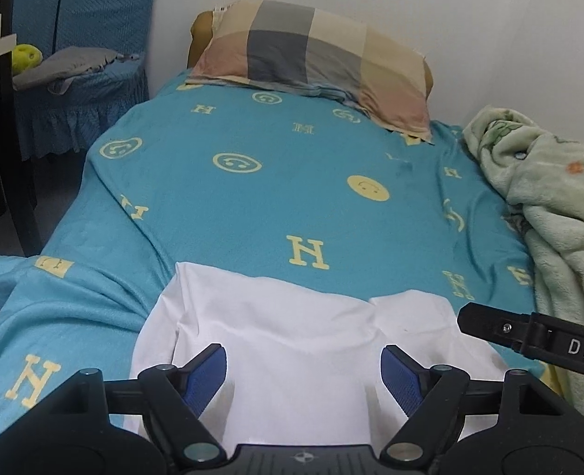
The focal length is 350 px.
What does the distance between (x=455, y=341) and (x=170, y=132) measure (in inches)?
20.92

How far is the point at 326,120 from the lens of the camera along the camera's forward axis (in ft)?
2.48

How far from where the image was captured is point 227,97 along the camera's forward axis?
745 millimetres

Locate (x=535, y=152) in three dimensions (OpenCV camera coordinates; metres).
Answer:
(0.483, -0.183, 0.557)

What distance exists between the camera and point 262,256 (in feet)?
1.19

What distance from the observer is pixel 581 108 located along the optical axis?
2.304 feet

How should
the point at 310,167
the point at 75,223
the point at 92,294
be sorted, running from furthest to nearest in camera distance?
the point at 310,167, the point at 75,223, the point at 92,294

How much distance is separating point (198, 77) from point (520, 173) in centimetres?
80.0

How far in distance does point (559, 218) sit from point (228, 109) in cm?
65.1

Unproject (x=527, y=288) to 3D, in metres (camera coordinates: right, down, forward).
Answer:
(0.362, 0.070, 0.442)

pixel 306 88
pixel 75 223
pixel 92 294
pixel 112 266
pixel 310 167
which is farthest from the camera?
pixel 306 88

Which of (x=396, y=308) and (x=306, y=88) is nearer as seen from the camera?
(x=396, y=308)

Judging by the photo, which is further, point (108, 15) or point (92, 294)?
point (108, 15)

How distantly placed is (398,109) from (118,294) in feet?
2.97

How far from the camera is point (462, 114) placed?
4.172 ft

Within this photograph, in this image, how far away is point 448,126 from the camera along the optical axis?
1.03 m

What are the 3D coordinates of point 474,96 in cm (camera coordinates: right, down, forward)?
(74.8, -60.8, 122.3)

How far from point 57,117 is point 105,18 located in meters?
0.45

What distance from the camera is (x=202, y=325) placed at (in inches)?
9.53

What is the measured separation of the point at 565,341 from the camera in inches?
4.89

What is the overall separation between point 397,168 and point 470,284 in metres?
0.30

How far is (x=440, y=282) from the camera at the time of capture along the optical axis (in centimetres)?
39.1
